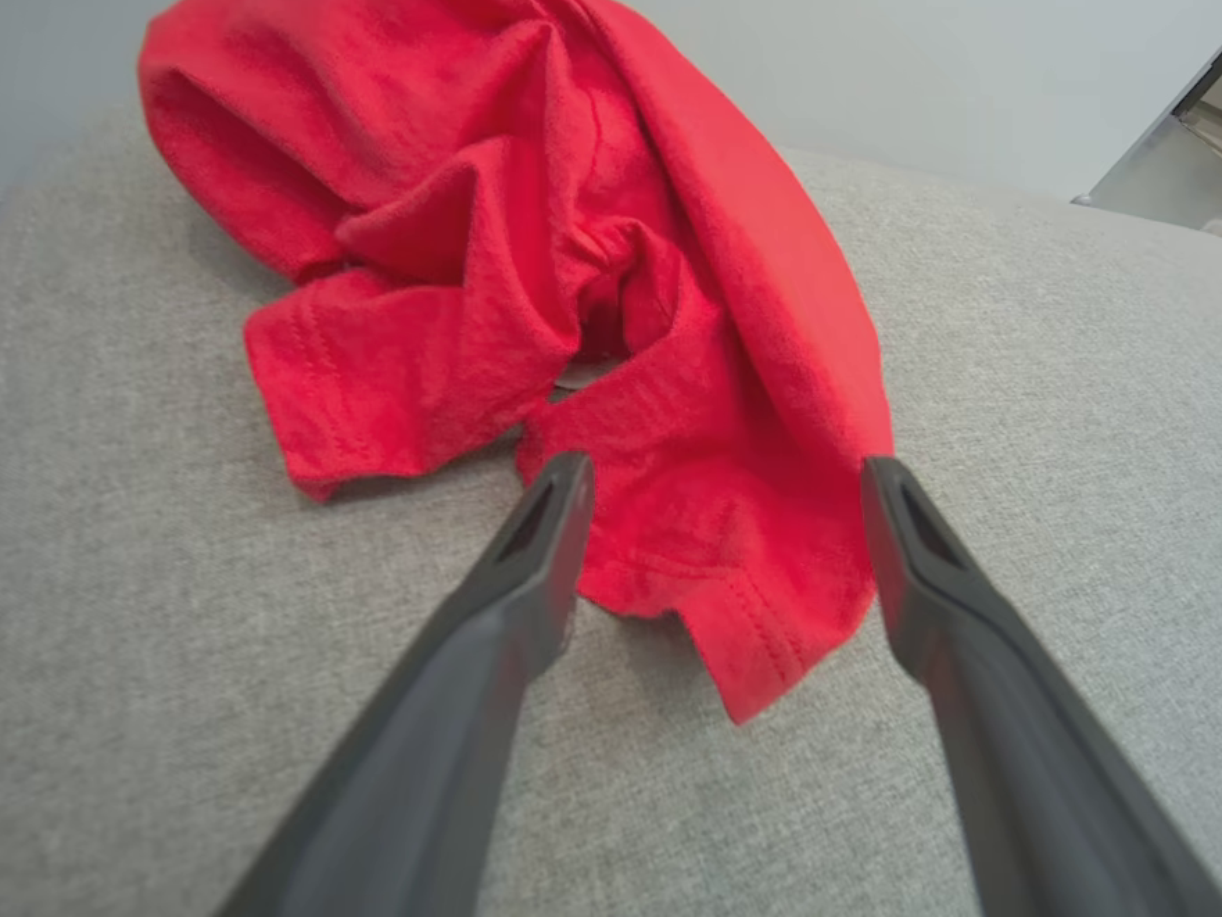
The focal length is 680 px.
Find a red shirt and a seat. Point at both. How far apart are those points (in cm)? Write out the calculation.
Red shirt: pixel (480, 196), depth ≈ 15.6 cm
Seat: pixel (1131, 404), depth ≈ 35.6 cm
Gap in the image plane ≈ 28.2 cm
Depth gap = 35.6 − 15.6 = 20.0 cm
Straight-line distance = √(gap in the image plane² + depth gap²) = √(28.2² + 20.0²) = 34.6 cm
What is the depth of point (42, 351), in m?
0.184
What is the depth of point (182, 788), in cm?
13.1
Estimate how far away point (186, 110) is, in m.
0.174
